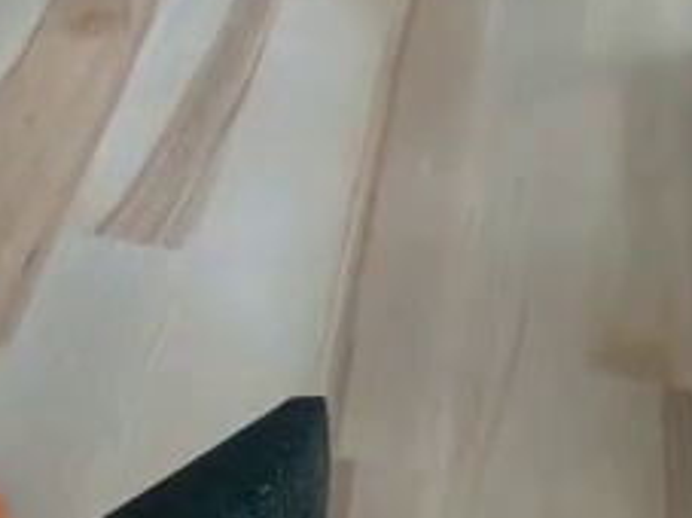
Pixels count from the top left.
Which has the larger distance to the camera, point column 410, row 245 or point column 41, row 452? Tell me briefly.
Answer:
Point column 410, row 245, by depth.
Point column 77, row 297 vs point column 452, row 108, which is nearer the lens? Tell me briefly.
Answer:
That's point column 77, row 297.
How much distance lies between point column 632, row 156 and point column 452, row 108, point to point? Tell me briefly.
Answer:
The distance is about 75 millimeters.
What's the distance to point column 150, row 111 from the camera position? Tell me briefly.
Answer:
Point column 150, row 111 sits about 379 millimeters away.
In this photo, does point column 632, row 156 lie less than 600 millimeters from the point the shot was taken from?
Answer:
yep
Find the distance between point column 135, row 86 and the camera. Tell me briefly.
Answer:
386 millimeters or so.
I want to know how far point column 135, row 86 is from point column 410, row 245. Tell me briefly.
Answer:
About 122 millimeters, straight-line.
